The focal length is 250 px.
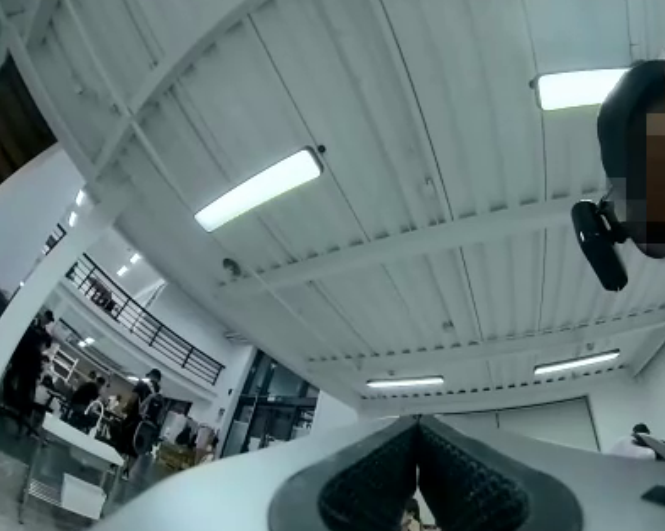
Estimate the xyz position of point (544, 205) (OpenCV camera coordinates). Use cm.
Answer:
(142.8, -46.8, 136.3)

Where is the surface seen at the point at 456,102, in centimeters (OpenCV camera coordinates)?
(64.9, -98.0, 124.6)

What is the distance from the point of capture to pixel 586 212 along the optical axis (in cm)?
22.8

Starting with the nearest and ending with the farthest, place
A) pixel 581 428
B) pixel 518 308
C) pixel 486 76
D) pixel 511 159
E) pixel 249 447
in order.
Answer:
pixel 486 76 → pixel 511 159 → pixel 518 308 → pixel 581 428 → pixel 249 447

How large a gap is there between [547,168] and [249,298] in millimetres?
3303

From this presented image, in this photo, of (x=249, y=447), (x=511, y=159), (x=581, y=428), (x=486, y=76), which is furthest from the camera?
(x=249, y=447)

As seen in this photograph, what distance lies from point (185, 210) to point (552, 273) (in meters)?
3.552

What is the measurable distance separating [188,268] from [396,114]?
2673 millimetres

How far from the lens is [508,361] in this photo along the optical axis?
294.2 centimetres

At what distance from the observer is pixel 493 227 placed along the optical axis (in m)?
1.522

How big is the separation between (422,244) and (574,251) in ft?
4.500

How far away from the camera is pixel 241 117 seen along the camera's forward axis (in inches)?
68.24

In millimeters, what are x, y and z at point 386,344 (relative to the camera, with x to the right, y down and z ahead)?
(692, 1057, 3269)

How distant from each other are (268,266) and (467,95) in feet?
7.608

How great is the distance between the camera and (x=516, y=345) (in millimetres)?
2436

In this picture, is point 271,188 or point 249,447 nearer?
point 271,188

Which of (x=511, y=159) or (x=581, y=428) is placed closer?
(x=511, y=159)

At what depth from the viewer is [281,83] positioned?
1.501 m

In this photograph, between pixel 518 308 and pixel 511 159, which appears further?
pixel 518 308

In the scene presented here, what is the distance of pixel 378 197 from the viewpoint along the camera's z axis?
184.2 cm

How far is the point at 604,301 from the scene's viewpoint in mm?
1700

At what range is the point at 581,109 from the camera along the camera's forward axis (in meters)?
0.926

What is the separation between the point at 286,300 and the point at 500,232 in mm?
2411
